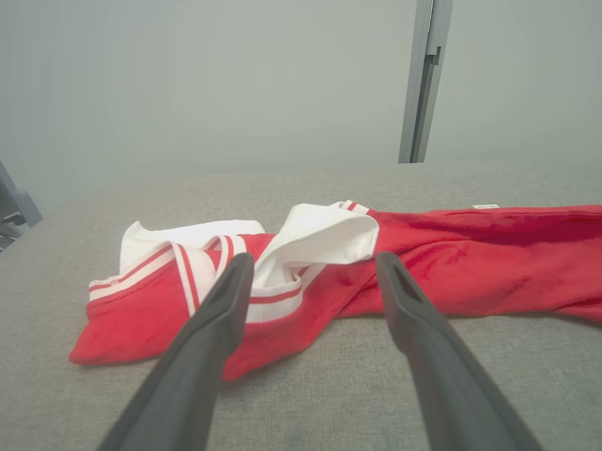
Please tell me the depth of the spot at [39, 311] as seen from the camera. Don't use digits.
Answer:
twenty-five centimetres
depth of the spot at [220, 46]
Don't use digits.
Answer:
sixty-two centimetres
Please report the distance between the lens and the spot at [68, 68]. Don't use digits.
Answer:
sixty-three centimetres
